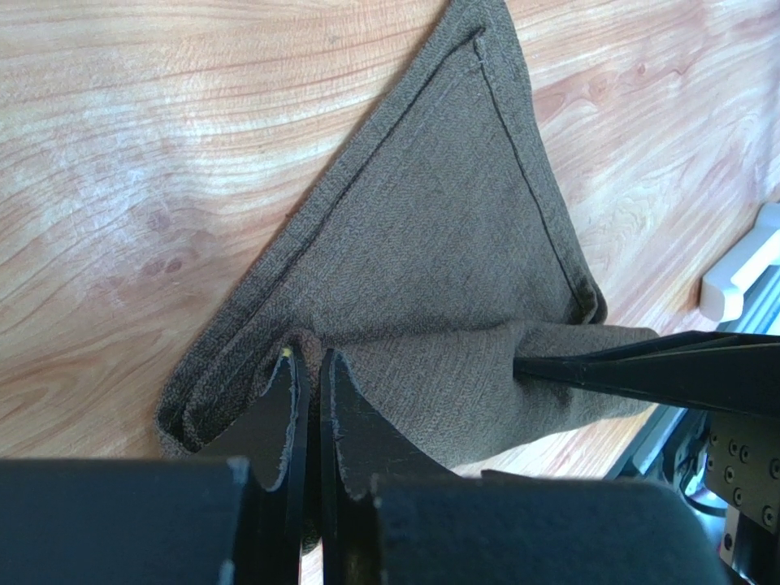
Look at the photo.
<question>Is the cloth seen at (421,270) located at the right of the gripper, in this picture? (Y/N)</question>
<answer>Y.</answer>
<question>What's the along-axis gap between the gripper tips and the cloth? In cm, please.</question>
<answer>4.6</answer>
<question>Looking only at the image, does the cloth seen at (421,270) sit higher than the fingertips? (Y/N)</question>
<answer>Y.</answer>
